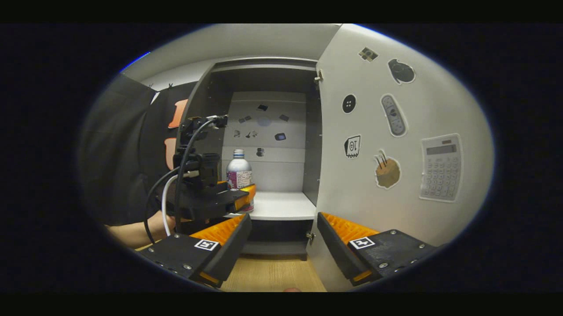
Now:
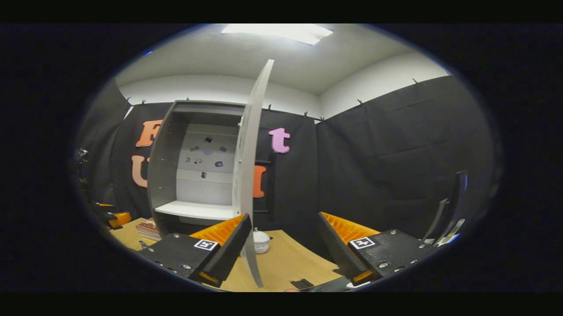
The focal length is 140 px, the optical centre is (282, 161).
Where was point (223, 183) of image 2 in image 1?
[289, 162]
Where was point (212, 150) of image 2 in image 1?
[269, 119]
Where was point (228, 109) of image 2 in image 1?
[287, 64]
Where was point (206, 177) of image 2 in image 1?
[263, 154]
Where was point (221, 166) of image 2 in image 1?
[283, 139]
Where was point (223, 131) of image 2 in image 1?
[281, 97]
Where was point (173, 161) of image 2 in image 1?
[217, 137]
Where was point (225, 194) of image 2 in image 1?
[294, 177]
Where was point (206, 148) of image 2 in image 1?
[261, 117]
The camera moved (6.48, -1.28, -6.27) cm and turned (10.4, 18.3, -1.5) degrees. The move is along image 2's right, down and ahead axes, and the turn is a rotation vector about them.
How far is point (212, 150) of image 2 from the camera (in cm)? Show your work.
In image 1: (269, 119)
Lens distortion: too large to triangulate
Estimated depth ≈ 29.6 cm
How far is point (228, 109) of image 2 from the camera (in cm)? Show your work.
In image 1: (287, 64)
Lens distortion: too large to triangulate
Estimated depth ≈ 23.2 cm
